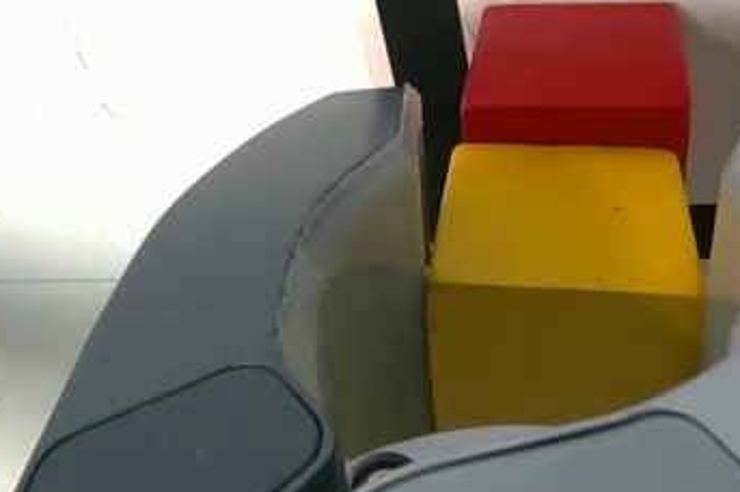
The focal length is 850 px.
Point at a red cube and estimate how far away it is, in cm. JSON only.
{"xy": [562, 74], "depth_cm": 15.6}
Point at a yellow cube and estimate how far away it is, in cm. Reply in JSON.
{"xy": [562, 296], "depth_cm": 12.0}
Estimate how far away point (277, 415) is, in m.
0.07
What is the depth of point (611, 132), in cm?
14.8
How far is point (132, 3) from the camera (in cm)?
19.5
